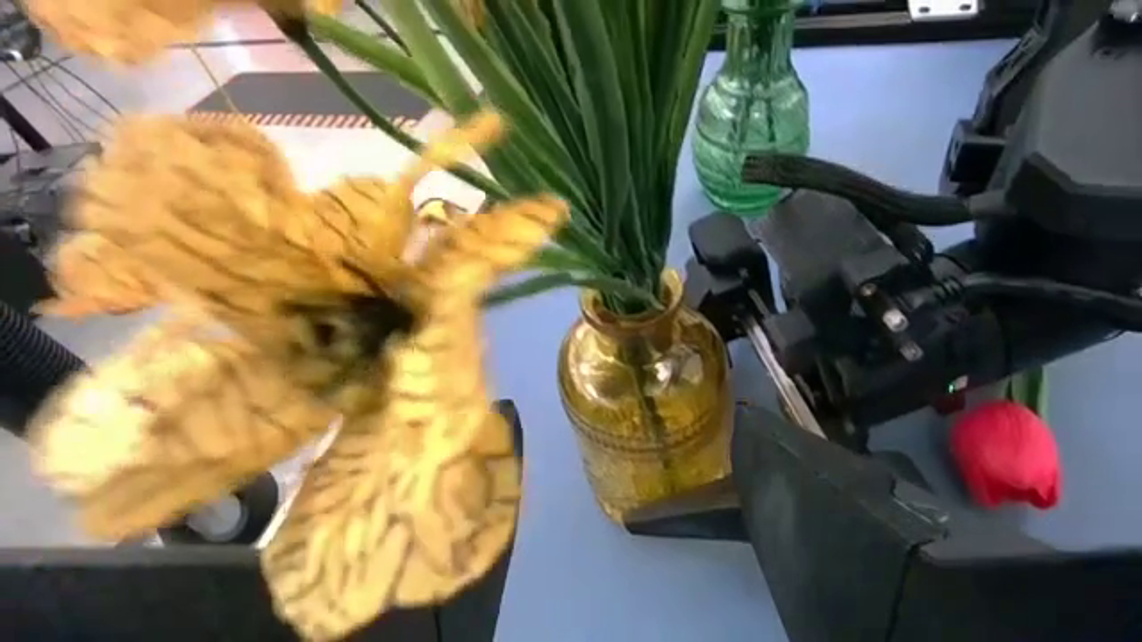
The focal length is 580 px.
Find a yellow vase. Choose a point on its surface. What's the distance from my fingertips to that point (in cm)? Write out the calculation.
Where the fingertips would meet: at (630, 427), depth ≈ 11.0 cm
Yellow vase: at (645, 364), depth ≈ 19.1 cm
Ahead = object depth - fingertip depth = 19.1 - 11.0 = 8.1 cm
Right of the fingertips ≈ 1.2 cm
Down from the fingertips ≈ -0.6 cm
Straight-line distance = sqrt(ahead^2 + right^2 + down^2) = sqrt(8.1^2 + 1.2^2 + (-0.6)^2) = 8.2 cm
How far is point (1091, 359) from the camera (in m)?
0.272
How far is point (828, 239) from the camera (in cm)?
18.6
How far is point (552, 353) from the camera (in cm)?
33.3
